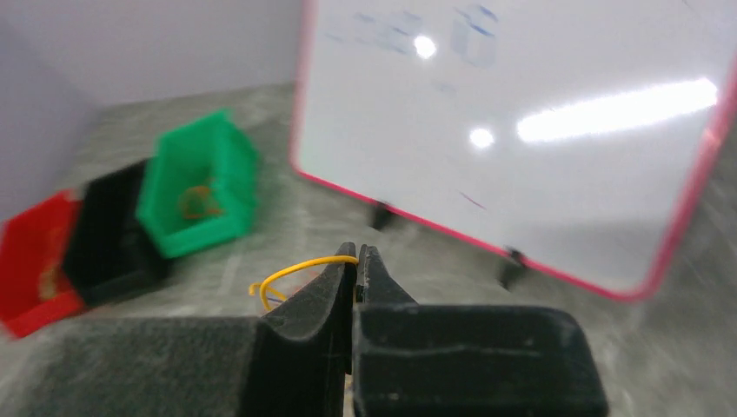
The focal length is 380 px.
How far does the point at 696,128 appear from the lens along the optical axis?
25.0 cm

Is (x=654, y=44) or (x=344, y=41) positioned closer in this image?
(x=654, y=44)

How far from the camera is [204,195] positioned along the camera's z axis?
0.556 m

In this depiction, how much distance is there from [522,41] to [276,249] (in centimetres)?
35.4

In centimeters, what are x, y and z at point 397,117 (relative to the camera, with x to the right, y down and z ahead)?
(2.4, -9.4, 39.9)

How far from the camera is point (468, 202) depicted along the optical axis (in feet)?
1.185

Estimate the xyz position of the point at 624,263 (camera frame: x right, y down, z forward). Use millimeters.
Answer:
(191, 44, 287)

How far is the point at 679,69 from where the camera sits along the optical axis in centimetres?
25.2

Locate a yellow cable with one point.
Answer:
(291,271)

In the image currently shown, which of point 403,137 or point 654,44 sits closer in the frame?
point 654,44

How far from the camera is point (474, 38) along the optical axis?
337mm

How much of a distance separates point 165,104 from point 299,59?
1.075ft

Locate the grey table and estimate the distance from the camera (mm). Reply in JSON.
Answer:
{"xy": [434, 252], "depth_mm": 406}

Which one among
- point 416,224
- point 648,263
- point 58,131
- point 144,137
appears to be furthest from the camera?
point 58,131

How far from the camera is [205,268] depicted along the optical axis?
0.499 m

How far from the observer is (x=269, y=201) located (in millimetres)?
520

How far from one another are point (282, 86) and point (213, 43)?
0.125 m

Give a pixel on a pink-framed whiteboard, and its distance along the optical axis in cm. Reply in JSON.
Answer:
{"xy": [521, 130], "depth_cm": 32.2}

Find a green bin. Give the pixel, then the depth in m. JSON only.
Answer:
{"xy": [204, 230], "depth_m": 0.473}

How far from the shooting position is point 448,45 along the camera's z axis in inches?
13.92

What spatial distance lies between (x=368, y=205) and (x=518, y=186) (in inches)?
7.51
